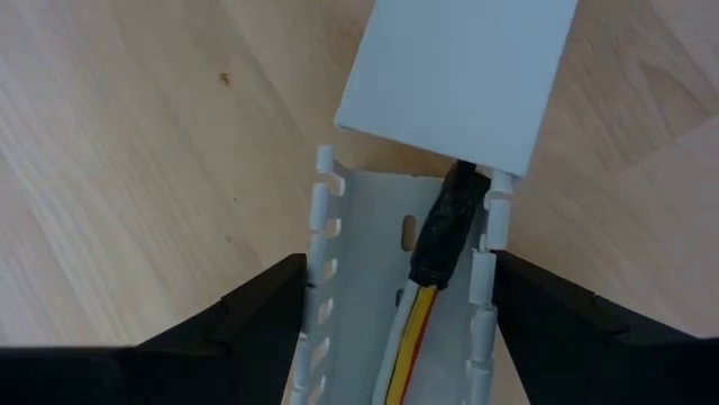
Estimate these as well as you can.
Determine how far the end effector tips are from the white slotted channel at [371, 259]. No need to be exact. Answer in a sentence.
Measured at the fingertips, my distance to the white slotted channel at [371, 259] is 0.02 metres.
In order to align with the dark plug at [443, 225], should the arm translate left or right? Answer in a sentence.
With the gripper as reference, the dark plug at [443, 225] sits to the right.
